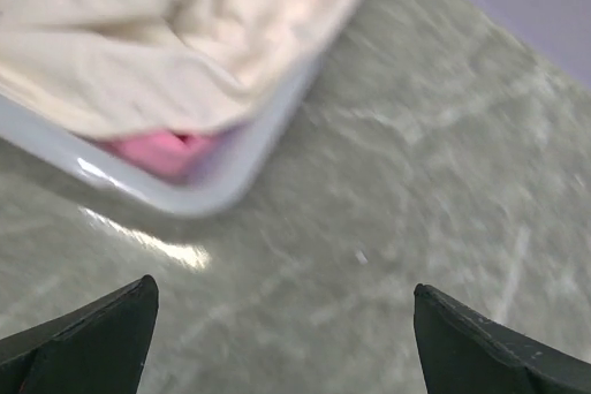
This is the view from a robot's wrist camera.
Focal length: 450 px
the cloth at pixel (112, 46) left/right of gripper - left
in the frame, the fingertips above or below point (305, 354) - above
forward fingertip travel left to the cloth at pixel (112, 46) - 134mm
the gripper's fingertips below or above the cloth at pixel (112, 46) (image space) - below
